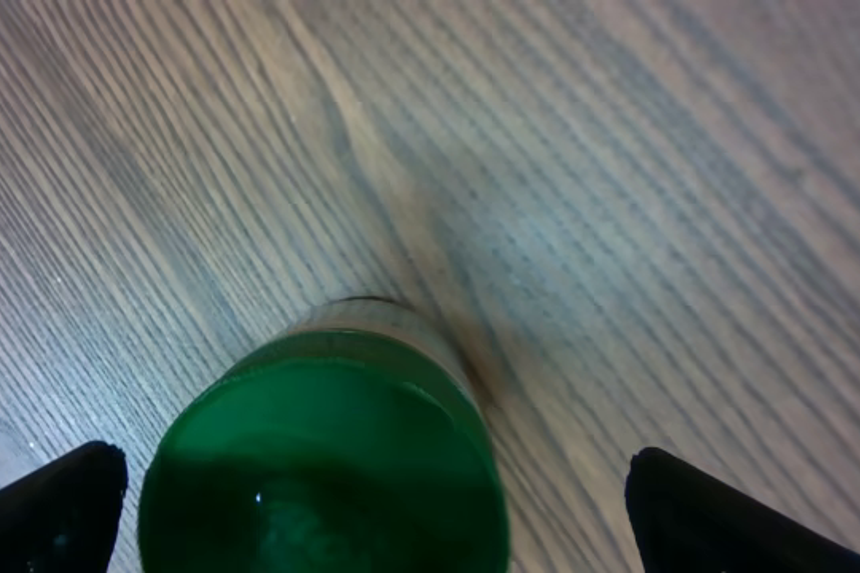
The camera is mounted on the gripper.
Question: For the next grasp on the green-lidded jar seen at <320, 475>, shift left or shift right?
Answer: Left

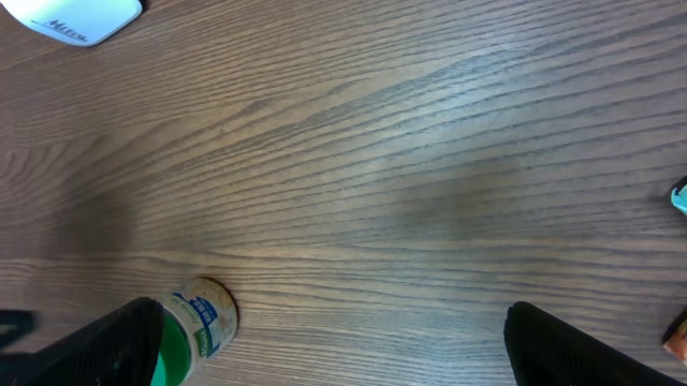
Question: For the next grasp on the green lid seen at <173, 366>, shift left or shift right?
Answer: Left

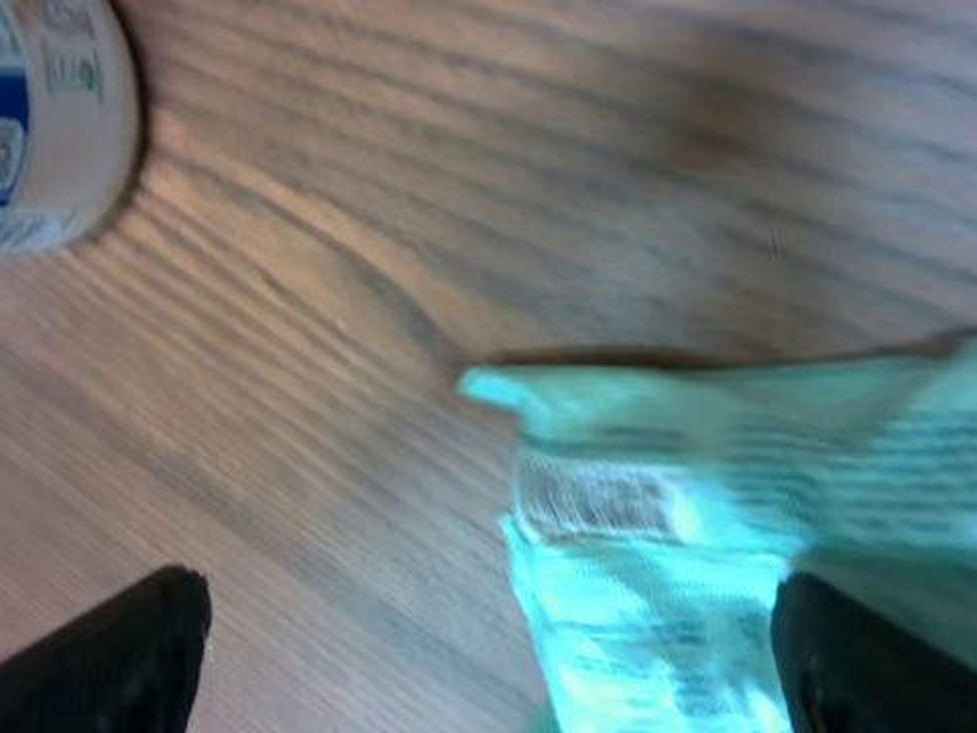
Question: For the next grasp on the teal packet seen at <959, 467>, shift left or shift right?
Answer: Right

